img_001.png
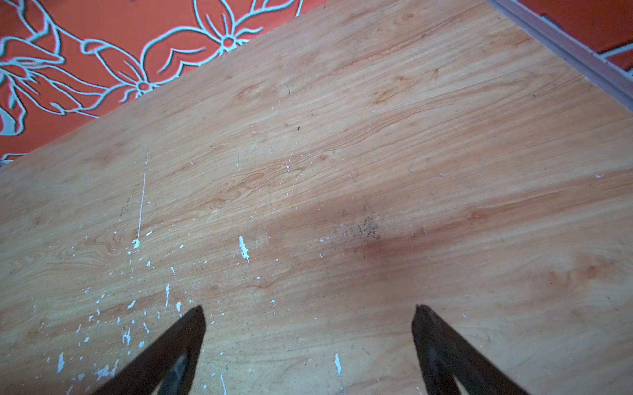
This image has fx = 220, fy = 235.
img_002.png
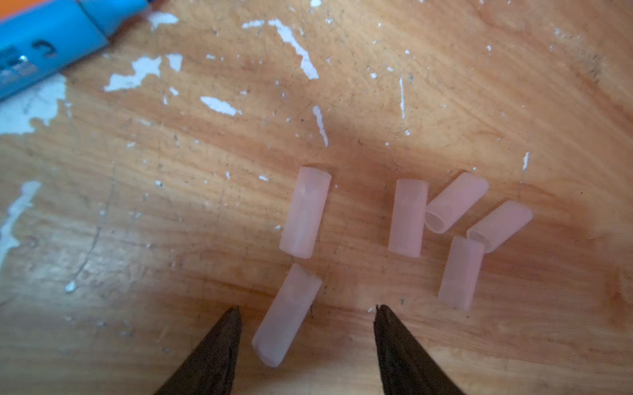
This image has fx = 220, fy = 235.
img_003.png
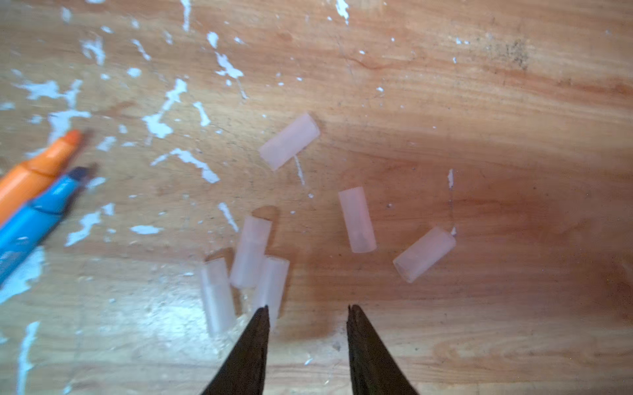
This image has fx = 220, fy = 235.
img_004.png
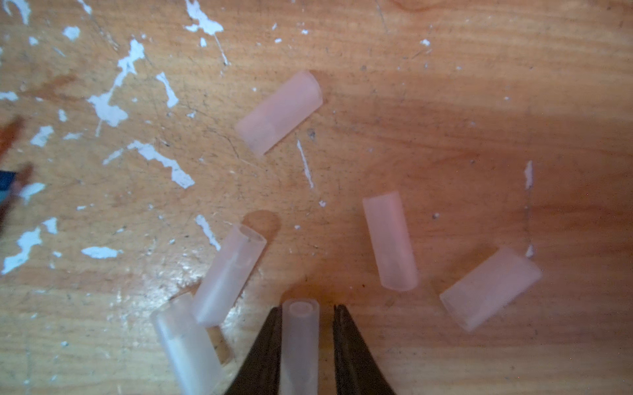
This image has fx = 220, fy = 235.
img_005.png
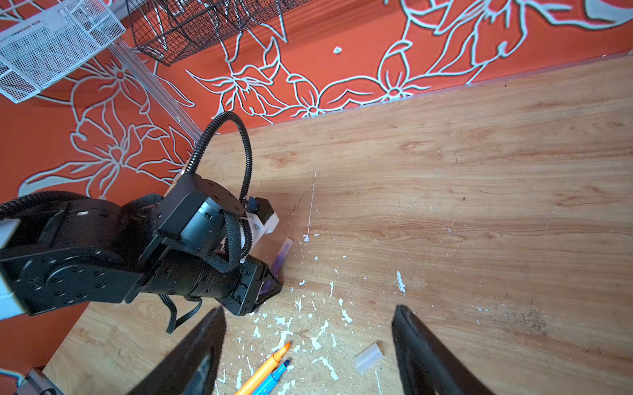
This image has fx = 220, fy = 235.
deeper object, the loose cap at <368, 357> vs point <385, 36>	point <385, 36>
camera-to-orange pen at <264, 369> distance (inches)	12
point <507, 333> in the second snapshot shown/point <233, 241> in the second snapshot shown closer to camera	point <233, 241> in the second snapshot shown
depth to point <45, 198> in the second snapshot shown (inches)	3
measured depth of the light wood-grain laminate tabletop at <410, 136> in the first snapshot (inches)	10
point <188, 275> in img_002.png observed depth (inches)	4
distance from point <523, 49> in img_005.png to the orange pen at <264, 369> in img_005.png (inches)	28
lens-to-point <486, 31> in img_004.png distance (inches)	4
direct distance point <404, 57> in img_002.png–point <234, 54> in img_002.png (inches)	4
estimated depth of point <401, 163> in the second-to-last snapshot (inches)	4
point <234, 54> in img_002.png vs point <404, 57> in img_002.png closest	point <234, 54> in img_002.png
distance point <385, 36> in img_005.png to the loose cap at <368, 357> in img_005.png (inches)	22
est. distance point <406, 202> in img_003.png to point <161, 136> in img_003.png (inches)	6
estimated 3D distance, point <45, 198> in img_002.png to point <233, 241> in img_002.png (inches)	3
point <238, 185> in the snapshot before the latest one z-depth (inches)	4
